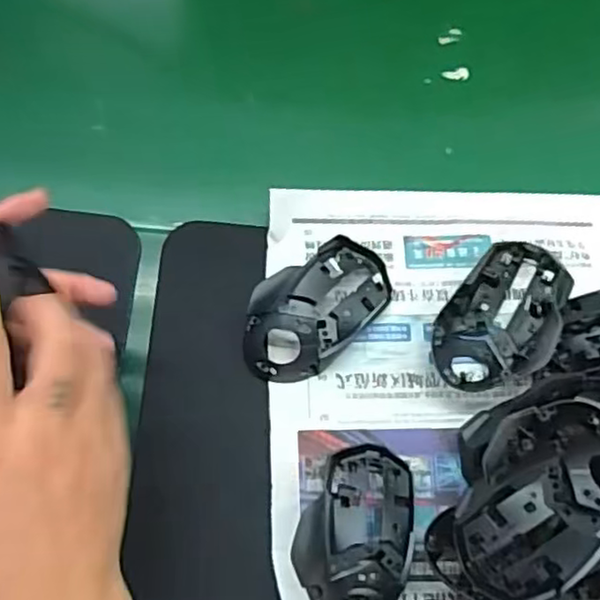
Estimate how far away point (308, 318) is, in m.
0.446
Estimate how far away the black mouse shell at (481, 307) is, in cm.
45.4
